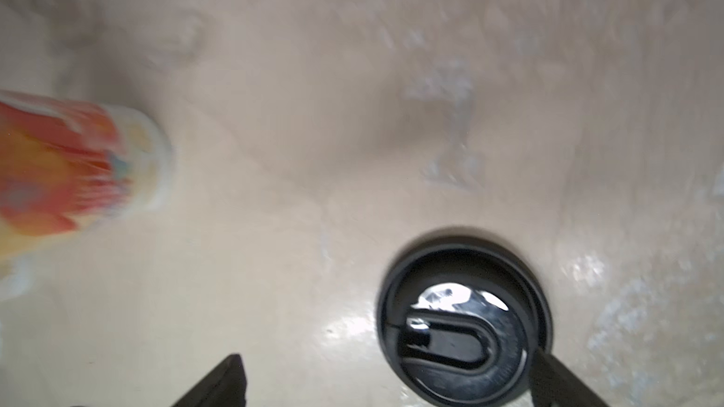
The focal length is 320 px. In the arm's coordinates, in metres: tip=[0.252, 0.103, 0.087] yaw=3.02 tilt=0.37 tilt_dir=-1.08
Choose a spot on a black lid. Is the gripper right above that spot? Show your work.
Black lid: pixel (462, 309)
Going straight down, the gripper lands at: (419, 286)
Offset right in the image ≈ 0.021 m
Offset up in the image ≈ -0.008 m
Image right, in the arm's axes = (cos(yaw), sin(yaw)) = (cos(3.02), sin(3.02)) = (-0.993, 0.121)
Image up, in the arm's axes = (-sin(yaw), cos(yaw)) = (-0.121, -0.993)
Move = offset right × image right + offset up × image up = 0.021 × (-0.993, 0.121) + (-0.008) × (-0.121, -0.993) = (-0.020, 0.010) m
New position = tip + move = (0.252, 0.103) + (-0.020, 0.010) = (0.232, 0.113) m
Distance to move = √((-0.020)² + 0.010²) = 0.022 m
Lined up (within 0.02 m)? 0.022 ≥ 0.02, so no
